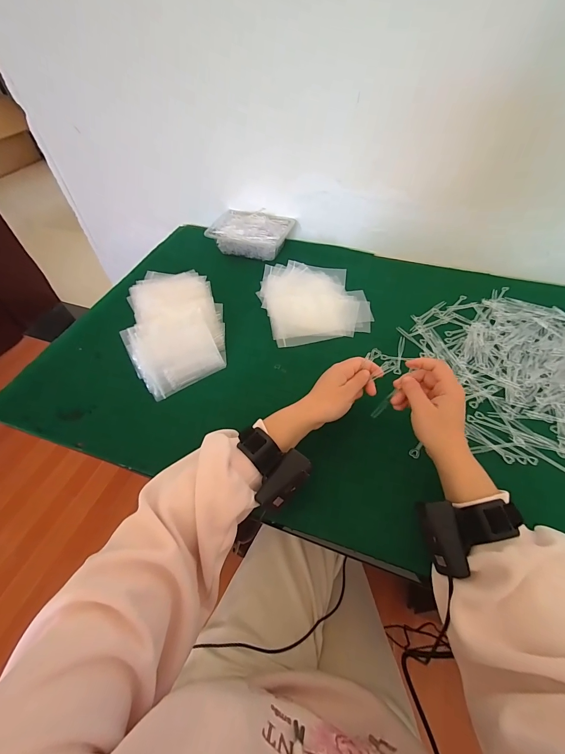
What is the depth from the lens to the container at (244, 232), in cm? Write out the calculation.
Edge pixels: (206, 229), (284, 242)
Physical size across the view ~ 18.4 cm
Size in the image = sqrt((284 - 206)**2 + (242 - 229)**2) = 79 px
Focal length ~ 320 px
Depth = focal length * physical size / size in the image = 320 * 18.4 / 79 = 74.5 cm
